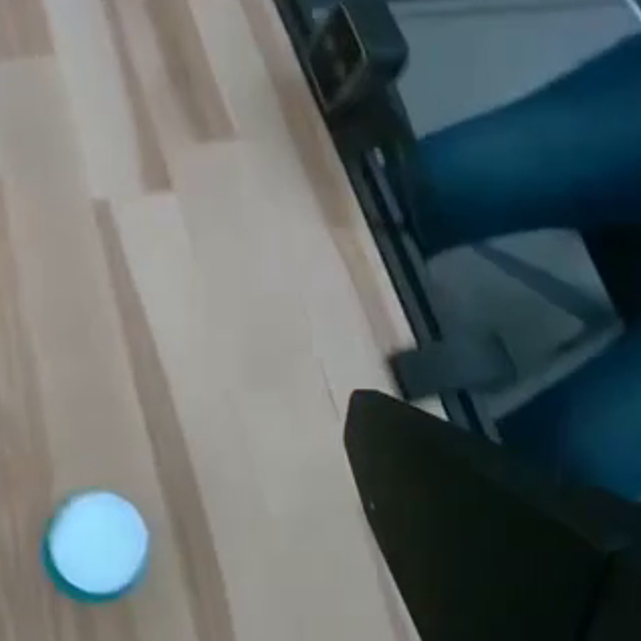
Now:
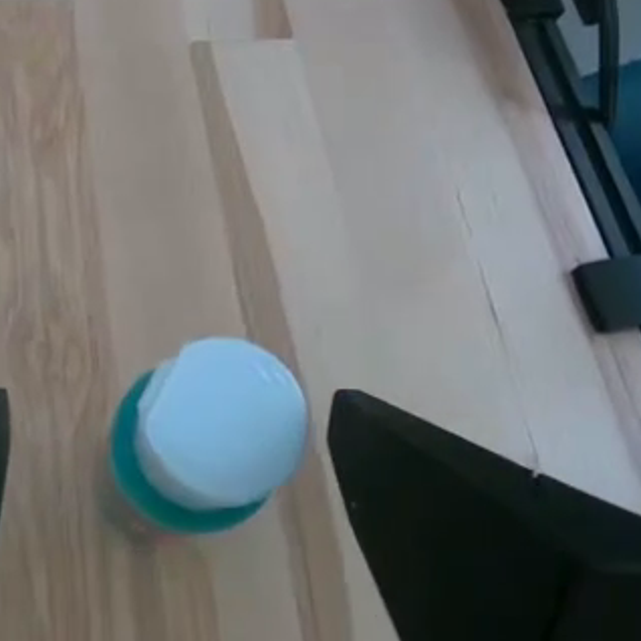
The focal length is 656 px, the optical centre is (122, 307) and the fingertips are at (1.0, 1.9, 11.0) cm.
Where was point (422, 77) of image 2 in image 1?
[272, 211]
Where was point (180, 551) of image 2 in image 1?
[109, 604]
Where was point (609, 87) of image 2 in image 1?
[409, 206]
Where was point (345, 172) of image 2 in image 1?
[217, 297]
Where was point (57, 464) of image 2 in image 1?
[17, 548]
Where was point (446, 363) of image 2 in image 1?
[297, 441]
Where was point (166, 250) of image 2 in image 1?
[84, 373]
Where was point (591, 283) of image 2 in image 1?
[400, 366]
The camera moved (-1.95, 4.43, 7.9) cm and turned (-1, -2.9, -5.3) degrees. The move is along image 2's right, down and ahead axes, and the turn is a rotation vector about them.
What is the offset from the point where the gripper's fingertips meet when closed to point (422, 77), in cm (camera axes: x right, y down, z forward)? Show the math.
Same point in image 1: (272, 211)
Lens distortion: small
Without the rotation = (272, 211) rotated by (1, 2.9, 5.3) degrees = (317, 214)
Disparity in y = 214 − 77 = 137 px
Pixels from centre = 214 − 307 = -93 px
Depth = (focal length × move down − pixels from centre × move ahead) ÷ disparity = (656 × 4.43 − (-93) × 7.9) ÷ 137 = (2906.08 − (-734.7)) ÷ 137 = 3640.78 ÷ 137 = 26.6 cm
Right of the camera ≈ 12.3 cm
Down from the camera ≈ -9.4 cm
From the fingertips = (right, down, depth) − fingertips = (12.3, -9.4, 26.6) − (1.0, 1.9, 11.0) = (11.3, -11.3, 15.6) cm
Between the fingers? no
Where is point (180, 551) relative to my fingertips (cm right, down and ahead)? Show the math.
Same point in image 1: (109, 604)
Lens distortion: small
Without the rotation = (109, 604) rotated by (1, 2.9, 5.3) degrees = (116, 589)
Disparity in x = 116 − 180 = -64 px
Pixels from centre = 116 − 122 = -6 px
Depth = (focal length × move right − pixels from centre × move ahead) ÷ disparity = (656 × (-1.95) − (-6) × 7.9) ÷ (-64) = (-1279.2 − (-47.4)) ÷ (-64) = -1231.8 ÷ (-64) = 19.2 cm
Right of the camera = (x − centre x) × depth ÷ focal length = (180 − 122) × 19.2 ÷ 656 = 1.7 cm
Down from the camera = (y − centre y) × depth ÷ focal length = (551 − 307) × 19.2 ÷ 656 = 7.1 cm
From the fingertips = (right, down, depth) − fingertips = (1.7, 7.1, 19.2) − (1.0, 1.9, 11.0) = (0.7, 5.2, 8.2) cm
Between the fingers? no
